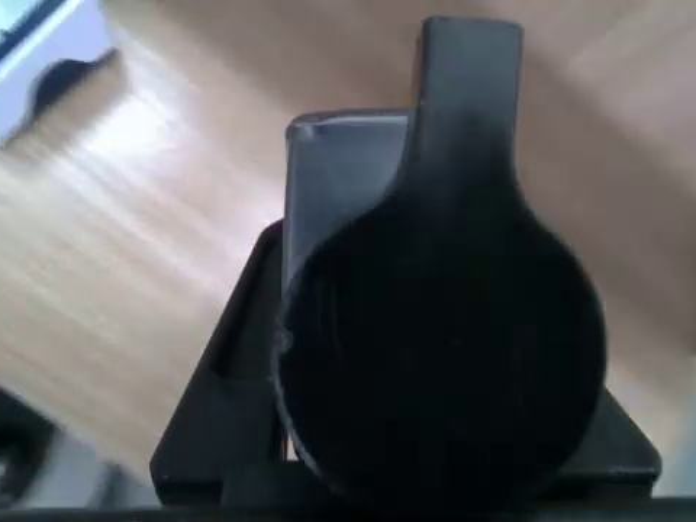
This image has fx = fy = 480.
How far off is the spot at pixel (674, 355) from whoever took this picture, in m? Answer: It's 0.434m away.
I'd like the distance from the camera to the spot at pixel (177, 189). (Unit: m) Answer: Roughly 0.331m.
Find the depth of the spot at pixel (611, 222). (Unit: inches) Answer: Somewhere near 17.2in.
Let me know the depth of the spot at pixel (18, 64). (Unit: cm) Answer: It's about 25.9cm away.
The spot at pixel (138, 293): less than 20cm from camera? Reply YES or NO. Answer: NO
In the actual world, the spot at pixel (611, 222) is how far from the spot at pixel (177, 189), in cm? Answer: Somewhere around 37.5cm.
